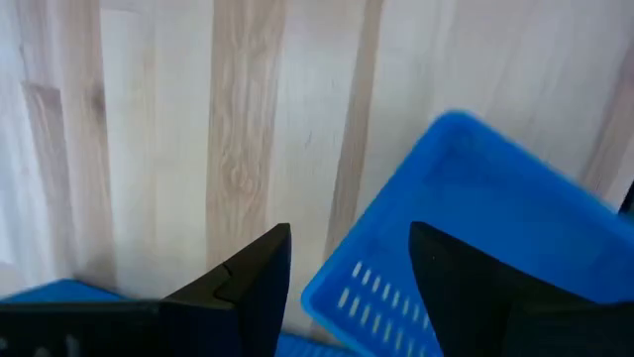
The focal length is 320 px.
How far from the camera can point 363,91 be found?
6.95 inches

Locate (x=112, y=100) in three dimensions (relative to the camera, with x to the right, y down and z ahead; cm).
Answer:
(-15.0, -5.9, 23.0)

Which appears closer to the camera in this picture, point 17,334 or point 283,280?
point 17,334

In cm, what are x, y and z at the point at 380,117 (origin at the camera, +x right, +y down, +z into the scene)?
(3.4, -3.5, 17.7)

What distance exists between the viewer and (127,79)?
222mm

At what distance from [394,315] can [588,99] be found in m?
0.147

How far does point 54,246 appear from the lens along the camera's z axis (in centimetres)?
29.0

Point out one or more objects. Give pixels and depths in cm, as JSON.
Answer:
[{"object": "blue basket", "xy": [495, 239], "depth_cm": 17.5}]

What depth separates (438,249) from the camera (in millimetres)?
84

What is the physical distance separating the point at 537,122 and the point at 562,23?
0.044 metres

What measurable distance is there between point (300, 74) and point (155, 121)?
11.3 cm

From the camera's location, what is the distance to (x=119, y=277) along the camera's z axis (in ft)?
0.898

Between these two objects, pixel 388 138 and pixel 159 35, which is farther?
pixel 159 35

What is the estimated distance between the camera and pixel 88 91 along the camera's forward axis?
23.5cm

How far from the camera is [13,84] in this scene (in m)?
0.256

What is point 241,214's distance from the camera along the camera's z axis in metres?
0.221

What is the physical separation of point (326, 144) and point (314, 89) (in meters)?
0.032

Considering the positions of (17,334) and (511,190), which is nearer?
(17,334)
